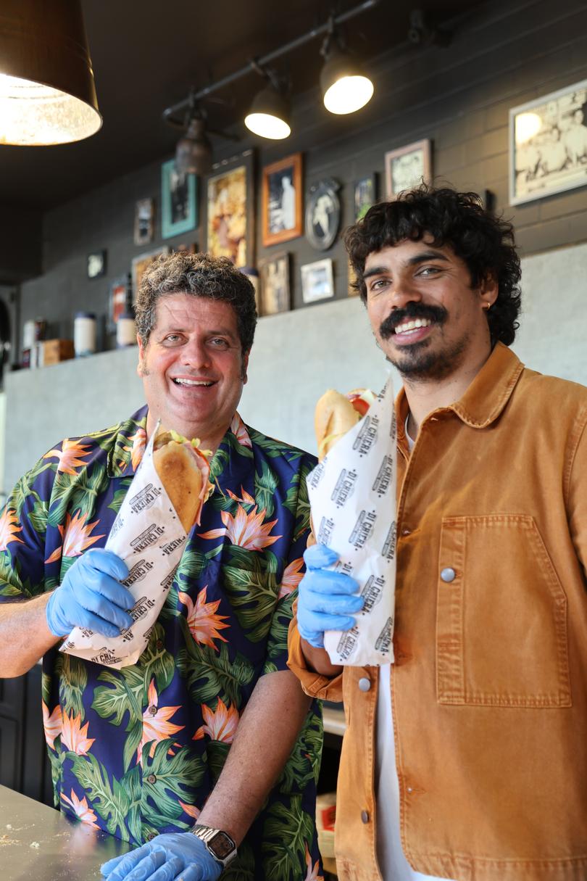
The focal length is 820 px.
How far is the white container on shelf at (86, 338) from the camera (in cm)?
585.5
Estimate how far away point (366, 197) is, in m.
4.13
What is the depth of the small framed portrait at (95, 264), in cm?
616.0
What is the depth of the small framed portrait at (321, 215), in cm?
437.5
